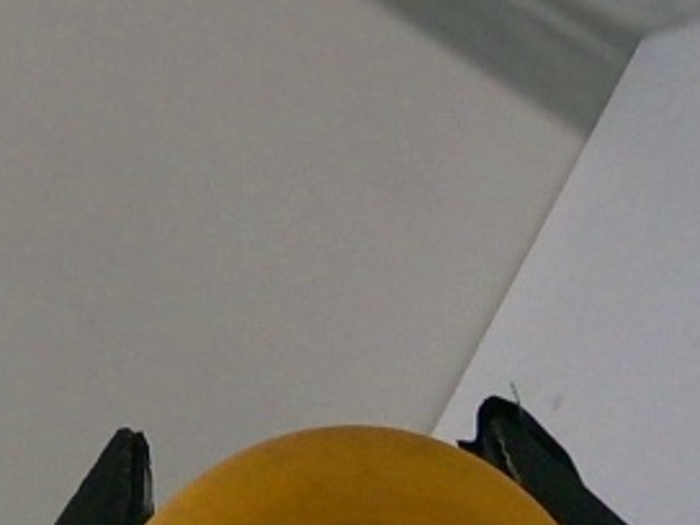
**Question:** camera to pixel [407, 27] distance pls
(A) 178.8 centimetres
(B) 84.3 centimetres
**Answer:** (B)

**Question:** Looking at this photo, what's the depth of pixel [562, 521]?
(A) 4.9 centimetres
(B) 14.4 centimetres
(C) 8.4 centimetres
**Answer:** (C)

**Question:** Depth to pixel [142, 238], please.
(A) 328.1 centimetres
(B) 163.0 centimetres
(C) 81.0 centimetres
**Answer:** (C)

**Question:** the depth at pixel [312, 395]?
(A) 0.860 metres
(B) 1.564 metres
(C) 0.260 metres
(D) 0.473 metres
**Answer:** (A)

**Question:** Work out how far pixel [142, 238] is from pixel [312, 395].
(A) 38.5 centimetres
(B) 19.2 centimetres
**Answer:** (B)

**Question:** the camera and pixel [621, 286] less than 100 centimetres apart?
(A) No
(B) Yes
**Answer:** (B)

